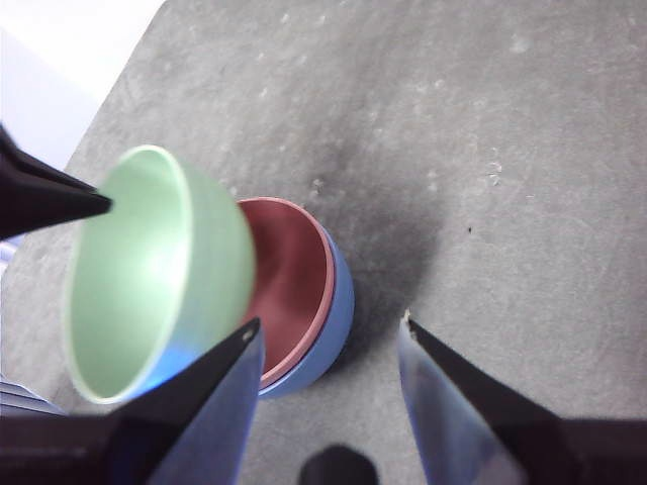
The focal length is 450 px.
Operator: Work out how far the green bowl located at <153, 268> is from the red bowl located at <292, 272>. A rough figure will do. Reply in plain English.
Robot: Best guess: 12 cm.
Operator: Is the spot at <583, 118> out past 20 cm from the camera?
Robot: yes
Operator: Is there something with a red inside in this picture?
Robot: Yes, there is.
Operator: Distance, the spot at <174, 139> to the spot at <583, 118>? A rough figure will do. Reply in plain English.
Robot: Approximately 53 cm.
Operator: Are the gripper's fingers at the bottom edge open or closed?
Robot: They are open.
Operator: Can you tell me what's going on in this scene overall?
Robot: Two bowl-like containers are tilted on or above a worn grey surface, one pale green inside and the other red inside with a blue exterior. Gripper fingers reach in from the bottom edge, and a dark pointed object touches or overlaps the green container from the left. The rest of the surface is mostly bare, with a few scuffs and specks.
